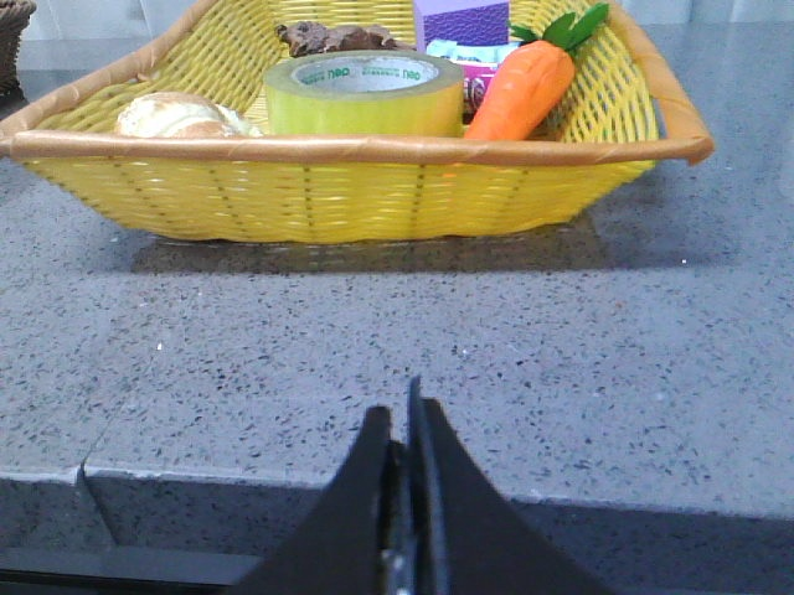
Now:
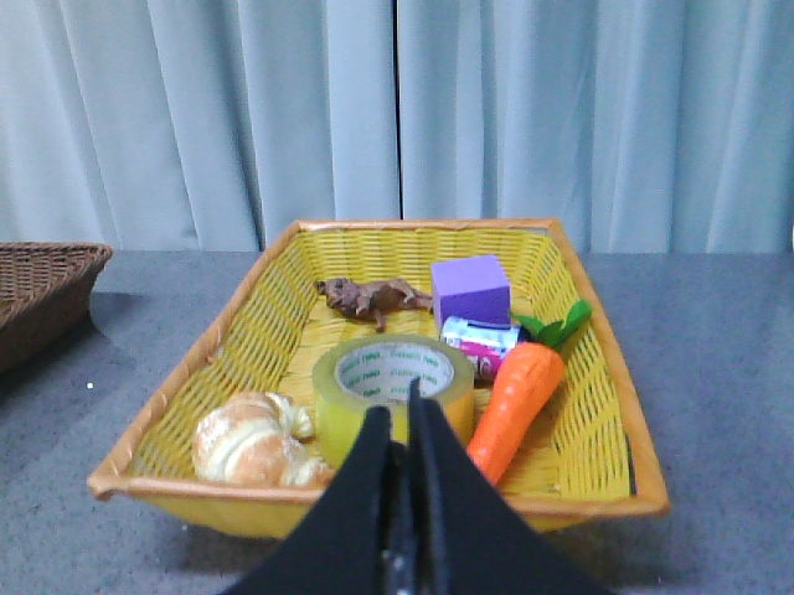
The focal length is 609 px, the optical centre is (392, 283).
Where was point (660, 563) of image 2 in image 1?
[685, 250]
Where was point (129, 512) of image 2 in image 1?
[49, 231]
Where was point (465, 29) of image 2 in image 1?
out of view
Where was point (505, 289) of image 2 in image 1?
[504, 6]
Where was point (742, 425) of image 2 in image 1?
[778, 144]
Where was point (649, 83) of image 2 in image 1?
out of view
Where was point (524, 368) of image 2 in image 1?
[525, 62]
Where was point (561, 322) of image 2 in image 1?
[570, 19]
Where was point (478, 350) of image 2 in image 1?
[469, 71]
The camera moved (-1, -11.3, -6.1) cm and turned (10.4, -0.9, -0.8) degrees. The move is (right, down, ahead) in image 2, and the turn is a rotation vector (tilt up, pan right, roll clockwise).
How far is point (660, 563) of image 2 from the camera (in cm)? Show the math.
Match in image 1: (685, 250)
Lens distortion: small
Without the rotation = (685, 250) rotated by (-10.4, 0.9, 0.8) degrees = (699, 365)
Shift in y = 365 − 563 = -198 px
Pixels from centre = 365 − 283 = 82 px
Depth = (focal length × move down − pixels from centre × move ahead) / shift = (609 × (-11.3) − 82 × (-6.1)) / (-198) = (-6881.7 − (-500.2)) / (-198) = -6381.5 / (-198) = 32.2 cm
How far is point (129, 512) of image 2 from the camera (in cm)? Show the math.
Match in image 1: (49, 231)
Lens distortion: small
Without the rotation = (49, 231) rotated by (-10.4, 0.9, 0.8) degrees = (61, 337)
Shift in y = 337 − 512 = -175 px
Pixels from centre = 337 − 283 = 54 px
Depth = (focal length × move down − pixels from centre × move ahead) / shift = (609 × (-11.3) − 54 × (-6.1)) / (-175) = (-6881.7 − (-329.4)) / (-175) = -6552.3 / (-175) = 37.4 cm
